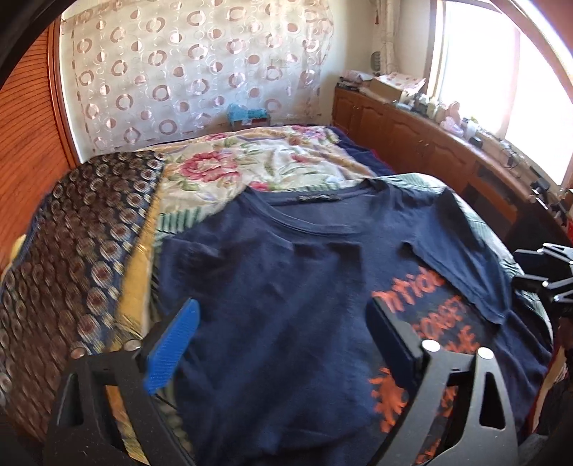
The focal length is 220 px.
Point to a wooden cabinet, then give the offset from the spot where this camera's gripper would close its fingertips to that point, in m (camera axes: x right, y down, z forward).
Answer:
(430,143), offset (0.921, -0.638, 0.911)

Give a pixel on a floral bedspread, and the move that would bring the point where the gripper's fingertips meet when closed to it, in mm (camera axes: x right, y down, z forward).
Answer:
(265, 165), offset (-64, -345, 735)

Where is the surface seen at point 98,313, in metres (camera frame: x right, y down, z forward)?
(-0.115, 0.045, 0.098)

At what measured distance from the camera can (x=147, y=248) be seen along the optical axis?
177mm

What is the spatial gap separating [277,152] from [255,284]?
34.27 inches

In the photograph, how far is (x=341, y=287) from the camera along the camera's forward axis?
196 mm

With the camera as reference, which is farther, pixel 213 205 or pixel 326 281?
pixel 213 205

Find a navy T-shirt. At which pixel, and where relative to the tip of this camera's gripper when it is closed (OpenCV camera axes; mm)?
[287,287], offset (5, 5, 60)

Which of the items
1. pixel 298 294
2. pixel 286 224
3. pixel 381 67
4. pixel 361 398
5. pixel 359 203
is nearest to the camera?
pixel 361 398

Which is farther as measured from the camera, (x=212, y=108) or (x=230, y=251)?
(x=212, y=108)

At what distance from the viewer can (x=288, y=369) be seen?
0.141 m

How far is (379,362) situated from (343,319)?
49mm

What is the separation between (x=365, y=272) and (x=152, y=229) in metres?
0.218

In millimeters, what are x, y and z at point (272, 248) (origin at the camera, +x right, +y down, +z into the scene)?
(-8, 7, 218)

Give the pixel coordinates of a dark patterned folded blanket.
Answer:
(72,251)

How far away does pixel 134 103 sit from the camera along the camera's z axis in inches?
46.12

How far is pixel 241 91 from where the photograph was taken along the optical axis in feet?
4.798

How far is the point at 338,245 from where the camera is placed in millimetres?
227

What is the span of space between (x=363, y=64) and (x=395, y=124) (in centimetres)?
93.6

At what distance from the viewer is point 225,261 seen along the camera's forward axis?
19.7 centimetres

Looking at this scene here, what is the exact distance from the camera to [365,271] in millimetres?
210
